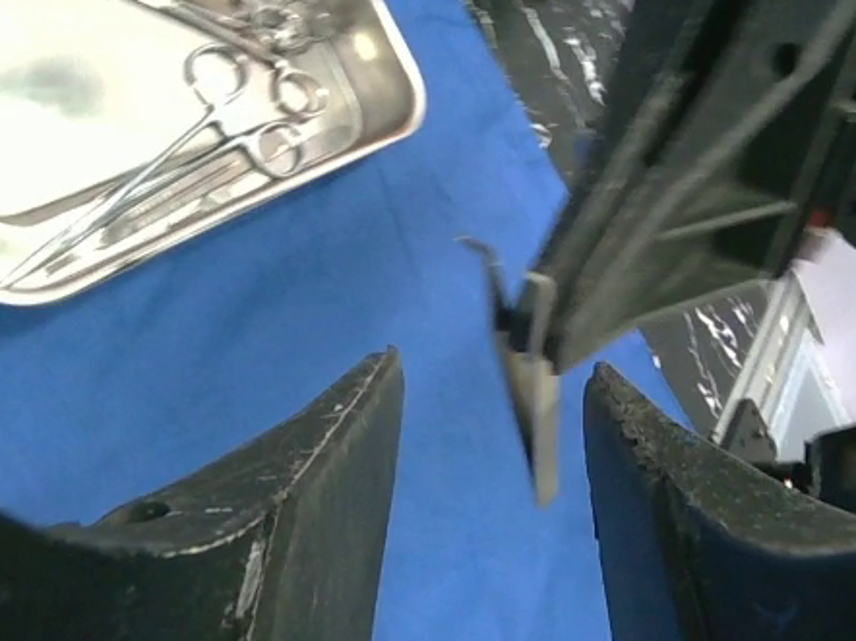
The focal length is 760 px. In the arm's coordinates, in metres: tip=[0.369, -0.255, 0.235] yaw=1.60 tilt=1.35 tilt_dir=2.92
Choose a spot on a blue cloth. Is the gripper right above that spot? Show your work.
Blue cloth: at (49, 411)
Where the gripper would land: (81, 463)
Offset right in the image ≈ -0.014 m
Offset up in the image ≈ 0.017 m
Image right, in the arm's axes = (cos(yaw), sin(yaw)) = (cos(1.60), sin(1.60)) = (-0.029, 1.000)
Image up, in the arm's axes = (-sin(yaw), cos(yaw)) = (-1.000, -0.029)
Move = offset right * image right + offset up * image up = -0.014 * (-0.029, 1.000) + 0.017 * (-1.000, -0.029) = (-0.017, -0.014) m
Target = tip + move = (0.369, -0.255) + (-0.017, -0.014) = (0.352, -0.269) m
Distance to move = sqrt((-0.017)^2 + (-0.014)^2) = 0.022 m
Lined up (within 0.02 m)? 0.022 >= 0.02, so no
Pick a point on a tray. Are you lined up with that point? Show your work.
Tray: at (39, 86)
Where the gripper would land: (81, 463)
Offset right in the image ≈ -0.045 m
Offset up in the image ≈ 0.143 m
Image right, in the arm's axes = (cos(yaw), sin(yaw)) = (cos(1.60), sin(1.60)) = (-0.029, 1.000)
Image up, in the arm's axes = (-sin(yaw), cos(yaw)) = (-1.000, -0.029)
Move = offset right * image right + offset up * image up = -0.045 * (-0.029, 1.000) + 0.143 * (-1.000, -0.029) = (-0.142, -0.049) m
Target = tip + move = (0.369, -0.255) + (-0.142, -0.049) = (0.227, -0.304) m
Distance to move = sqrt((-0.142)^2 + (-0.049)^2) = 0.150 m
Lined up (within 0.02 m)? 0.150 >= 0.02, so no
